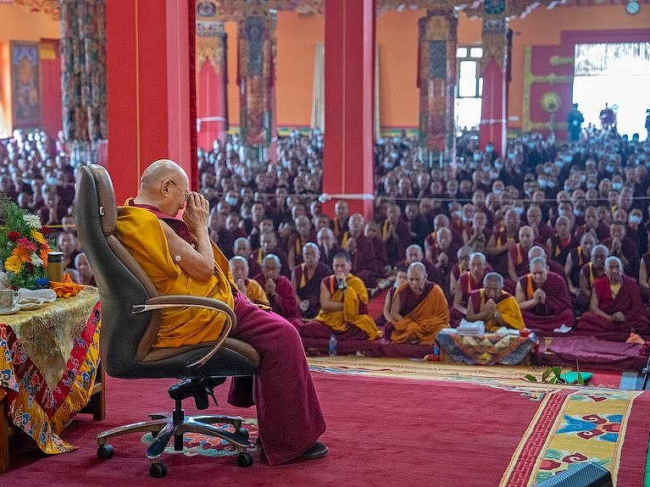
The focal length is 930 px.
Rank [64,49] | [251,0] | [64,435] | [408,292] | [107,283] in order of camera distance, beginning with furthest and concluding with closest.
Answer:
[251,0] > [64,49] > [408,292] > [64,435] > [107,283]

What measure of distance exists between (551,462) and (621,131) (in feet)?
63.0

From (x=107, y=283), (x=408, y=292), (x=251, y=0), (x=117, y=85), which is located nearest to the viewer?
(x=107, y=283)

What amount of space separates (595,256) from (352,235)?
108 inches

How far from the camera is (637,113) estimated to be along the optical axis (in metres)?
21.3

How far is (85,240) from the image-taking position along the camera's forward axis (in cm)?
339

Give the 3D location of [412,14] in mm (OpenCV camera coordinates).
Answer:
(2095, -5491, 22405)

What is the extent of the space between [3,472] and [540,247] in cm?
650

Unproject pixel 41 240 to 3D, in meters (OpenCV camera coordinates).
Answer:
(-1.28, -0.02, 4.22)

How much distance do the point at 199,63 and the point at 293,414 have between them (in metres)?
17.8

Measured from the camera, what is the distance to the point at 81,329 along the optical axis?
409cm

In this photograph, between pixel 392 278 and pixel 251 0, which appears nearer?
pixel 392 278

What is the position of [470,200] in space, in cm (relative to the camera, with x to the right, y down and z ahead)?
(198, -59, 1272)

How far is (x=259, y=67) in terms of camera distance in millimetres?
16633

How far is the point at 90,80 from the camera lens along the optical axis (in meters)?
12.4

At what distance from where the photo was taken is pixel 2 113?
19.5 metres

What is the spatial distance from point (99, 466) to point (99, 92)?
9459 millimetres

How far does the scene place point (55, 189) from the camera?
12320 millimetres

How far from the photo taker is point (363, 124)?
1099 cm

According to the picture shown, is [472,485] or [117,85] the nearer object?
[472,485]

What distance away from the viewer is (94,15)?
12.3 metres

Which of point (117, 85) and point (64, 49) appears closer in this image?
point (117, 85)

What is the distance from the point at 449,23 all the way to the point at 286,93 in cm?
799
